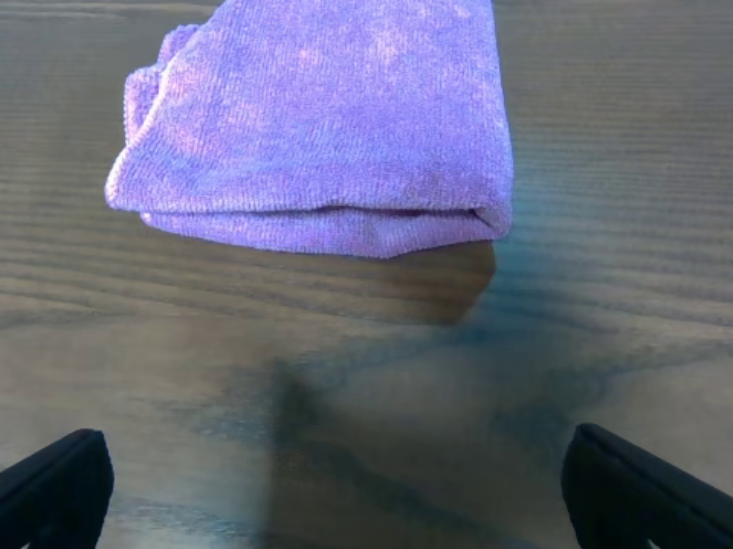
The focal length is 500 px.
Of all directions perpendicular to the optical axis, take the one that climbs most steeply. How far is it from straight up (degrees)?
~64 degrees
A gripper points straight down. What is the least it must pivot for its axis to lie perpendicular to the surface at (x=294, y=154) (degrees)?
~5 degrees
